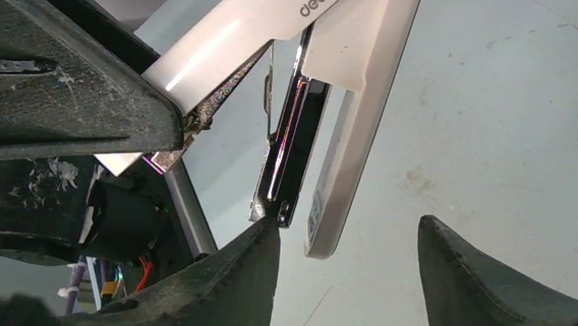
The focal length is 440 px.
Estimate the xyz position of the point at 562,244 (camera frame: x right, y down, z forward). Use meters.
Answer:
(0.156, 0.046, 0.229)

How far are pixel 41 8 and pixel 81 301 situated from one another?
38.9cm

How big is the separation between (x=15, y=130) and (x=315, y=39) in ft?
0.280

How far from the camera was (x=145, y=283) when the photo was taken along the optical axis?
393 millimetres

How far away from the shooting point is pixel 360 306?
286 millimetres

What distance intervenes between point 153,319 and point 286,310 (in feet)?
0.855

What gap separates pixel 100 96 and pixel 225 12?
0.132 feet

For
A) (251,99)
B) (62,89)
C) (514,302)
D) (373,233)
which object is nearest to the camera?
(514,302)

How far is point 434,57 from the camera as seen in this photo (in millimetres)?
318

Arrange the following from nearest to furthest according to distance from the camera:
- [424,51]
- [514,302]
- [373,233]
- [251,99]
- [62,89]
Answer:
[514,302] < [62,89] < [373,233] < [424,51] < [251,99]

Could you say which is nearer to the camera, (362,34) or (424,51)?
(362,34)

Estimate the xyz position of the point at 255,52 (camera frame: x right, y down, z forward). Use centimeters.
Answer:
(-0.9, -3.1, 12.7)

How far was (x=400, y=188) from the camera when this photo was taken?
299 millimetres

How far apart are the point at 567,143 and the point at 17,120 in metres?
0.268

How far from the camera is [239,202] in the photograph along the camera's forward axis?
37.8cm

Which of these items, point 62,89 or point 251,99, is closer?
point 62,89

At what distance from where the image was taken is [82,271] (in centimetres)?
46.2

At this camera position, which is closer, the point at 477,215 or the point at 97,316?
the point at 97,316

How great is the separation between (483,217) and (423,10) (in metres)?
0.175

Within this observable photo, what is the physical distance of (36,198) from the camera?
1.013 feet

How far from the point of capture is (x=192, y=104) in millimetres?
131

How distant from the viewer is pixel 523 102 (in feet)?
0.882

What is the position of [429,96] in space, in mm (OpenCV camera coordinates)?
(103, -48, 309)
